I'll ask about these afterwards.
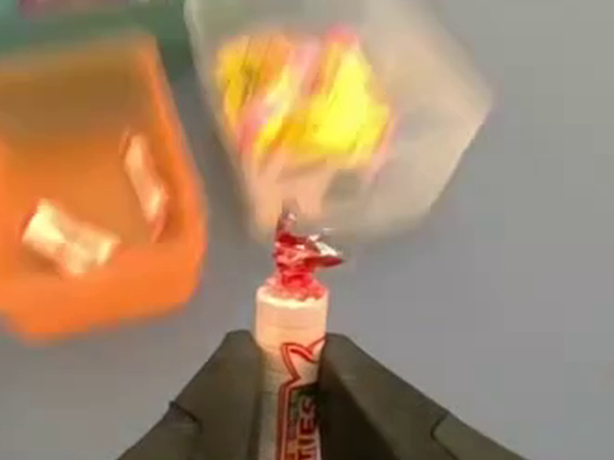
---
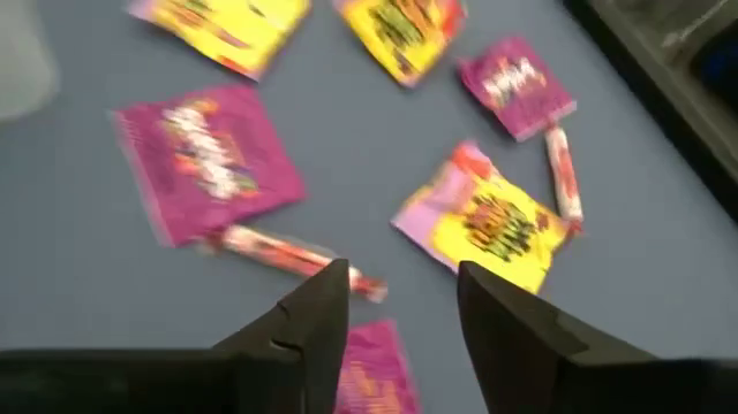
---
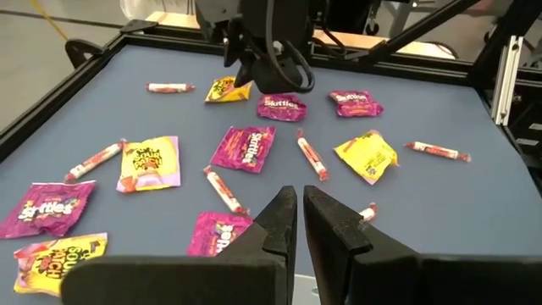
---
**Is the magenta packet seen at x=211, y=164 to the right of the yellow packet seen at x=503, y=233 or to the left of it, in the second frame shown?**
left

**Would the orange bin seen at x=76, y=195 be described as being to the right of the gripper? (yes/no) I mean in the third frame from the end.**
no

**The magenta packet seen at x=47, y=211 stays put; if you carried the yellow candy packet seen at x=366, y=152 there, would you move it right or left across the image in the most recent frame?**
left

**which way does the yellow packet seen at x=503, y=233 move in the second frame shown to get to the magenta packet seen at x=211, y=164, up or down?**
up

